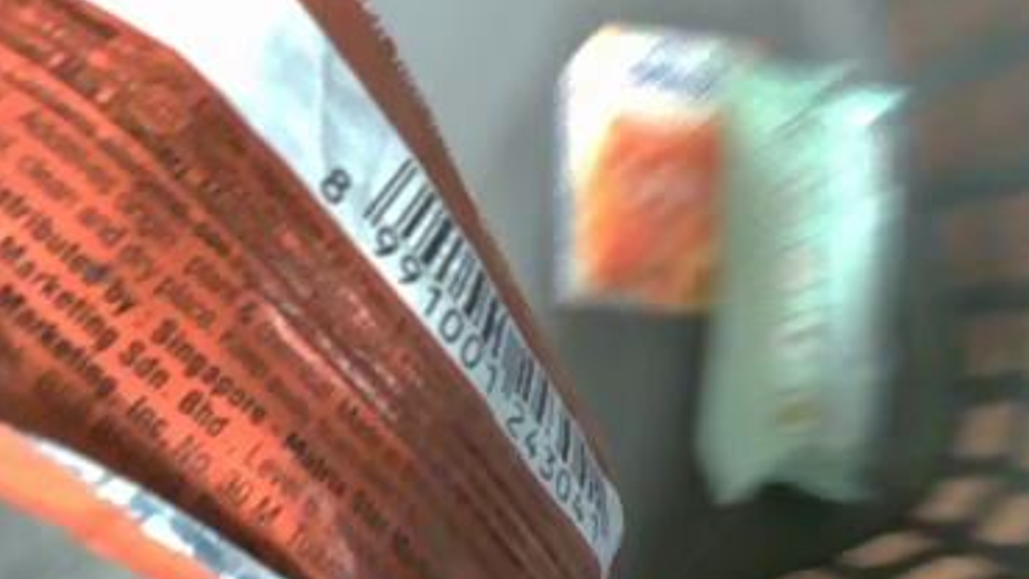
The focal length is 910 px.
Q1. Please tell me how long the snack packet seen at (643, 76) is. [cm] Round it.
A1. Roughly 8 cm.

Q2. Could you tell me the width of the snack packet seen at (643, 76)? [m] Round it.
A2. Approximately 0.04 m.

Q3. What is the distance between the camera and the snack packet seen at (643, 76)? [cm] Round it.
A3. 25 cm from the camera.

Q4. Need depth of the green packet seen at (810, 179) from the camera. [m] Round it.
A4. 0.25 m, roughly.

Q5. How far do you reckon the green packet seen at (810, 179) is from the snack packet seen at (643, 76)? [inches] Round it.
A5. Estimated: 2 in.

